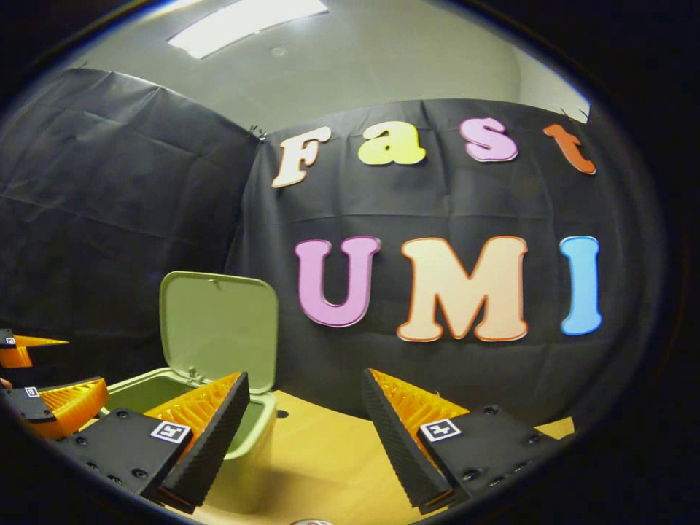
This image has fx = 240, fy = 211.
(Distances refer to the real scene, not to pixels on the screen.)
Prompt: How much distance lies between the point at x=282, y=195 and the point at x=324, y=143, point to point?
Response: 32.6 centimeters

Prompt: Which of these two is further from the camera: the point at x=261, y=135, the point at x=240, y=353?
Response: the point at x=261, y=135

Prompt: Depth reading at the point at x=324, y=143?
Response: 92.2 centimeters

